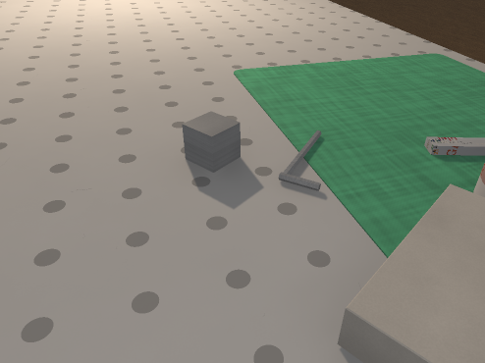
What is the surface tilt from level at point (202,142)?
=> 90 degrees
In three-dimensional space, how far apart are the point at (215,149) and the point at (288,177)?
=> 5.4 cm
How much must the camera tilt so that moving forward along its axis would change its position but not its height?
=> 35 degrees
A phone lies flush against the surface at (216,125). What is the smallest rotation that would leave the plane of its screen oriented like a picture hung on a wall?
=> 90 degrees
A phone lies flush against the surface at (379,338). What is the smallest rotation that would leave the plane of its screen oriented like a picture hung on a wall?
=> 0 degrees
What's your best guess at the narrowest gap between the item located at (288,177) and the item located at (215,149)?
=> 3.9 cm
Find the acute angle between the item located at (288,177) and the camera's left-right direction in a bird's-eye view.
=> 62 degrees
